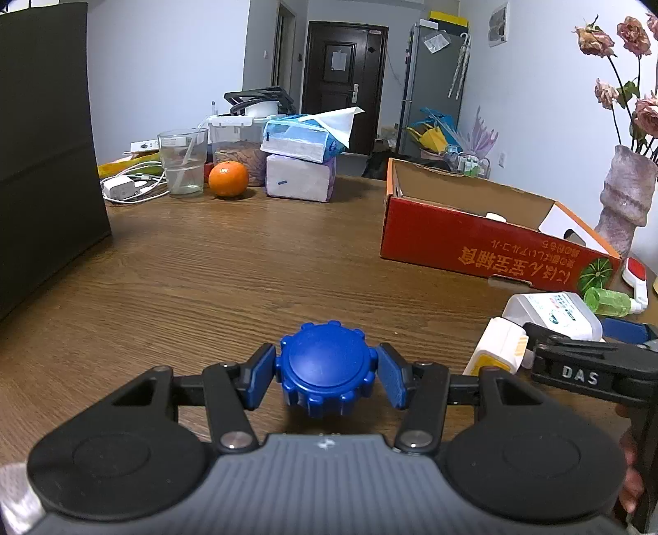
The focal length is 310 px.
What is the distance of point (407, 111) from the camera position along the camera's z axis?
2.609m

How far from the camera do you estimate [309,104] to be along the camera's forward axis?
165.54 inches

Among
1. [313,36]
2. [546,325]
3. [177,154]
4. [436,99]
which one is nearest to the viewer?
[546,325]

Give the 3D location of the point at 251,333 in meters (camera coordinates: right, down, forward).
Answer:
(-0.058, 0.044, 0.225)

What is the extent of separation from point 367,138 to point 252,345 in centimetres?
474.2

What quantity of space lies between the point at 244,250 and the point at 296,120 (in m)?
0.225

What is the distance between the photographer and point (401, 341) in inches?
9.07

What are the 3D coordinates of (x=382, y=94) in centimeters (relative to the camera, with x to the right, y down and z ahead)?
(82.3, -268.9, 399.5)

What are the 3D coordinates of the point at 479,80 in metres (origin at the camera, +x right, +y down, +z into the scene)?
(1.276, -1.622, 1.974)

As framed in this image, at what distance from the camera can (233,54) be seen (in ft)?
6.813

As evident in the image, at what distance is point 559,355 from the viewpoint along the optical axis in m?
0.137

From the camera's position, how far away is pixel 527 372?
20.3cm

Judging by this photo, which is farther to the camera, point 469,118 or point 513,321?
point 469,118

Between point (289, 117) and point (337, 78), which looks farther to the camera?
point (337, 78)

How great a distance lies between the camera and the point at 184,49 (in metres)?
2.020

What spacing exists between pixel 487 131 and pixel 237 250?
2.233 metres

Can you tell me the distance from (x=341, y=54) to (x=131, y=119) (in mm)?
3084

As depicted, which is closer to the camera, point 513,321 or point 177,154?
point 513,321

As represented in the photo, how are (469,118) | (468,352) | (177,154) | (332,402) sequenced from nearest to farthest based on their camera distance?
(332,402) → (468,352) → (177,154) → (469,118)

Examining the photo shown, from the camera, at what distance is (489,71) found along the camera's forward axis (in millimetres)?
1741

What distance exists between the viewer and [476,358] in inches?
7.10

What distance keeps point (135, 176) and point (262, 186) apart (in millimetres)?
275

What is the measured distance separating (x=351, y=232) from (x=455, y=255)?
0.134 metres
